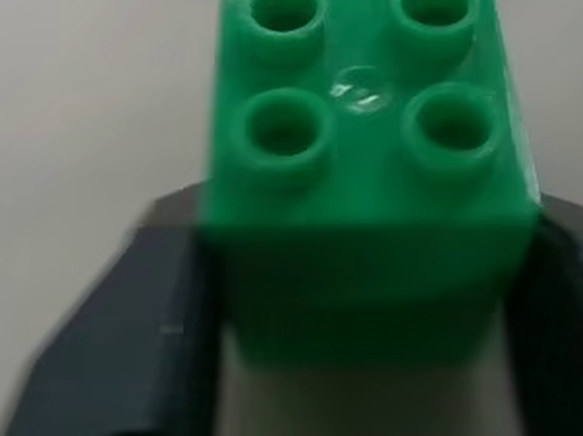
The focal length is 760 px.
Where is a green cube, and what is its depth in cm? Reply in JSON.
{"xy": [373, 191], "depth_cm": 7.7}
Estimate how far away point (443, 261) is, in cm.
8.0
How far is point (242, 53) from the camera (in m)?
0.088
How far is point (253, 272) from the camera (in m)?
0.083
